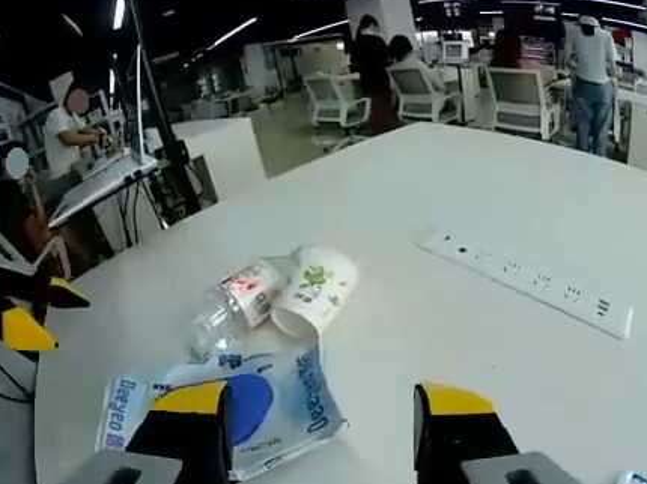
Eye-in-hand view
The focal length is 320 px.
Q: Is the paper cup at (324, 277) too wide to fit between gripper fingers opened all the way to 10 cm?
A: No
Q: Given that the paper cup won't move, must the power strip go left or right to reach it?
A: left
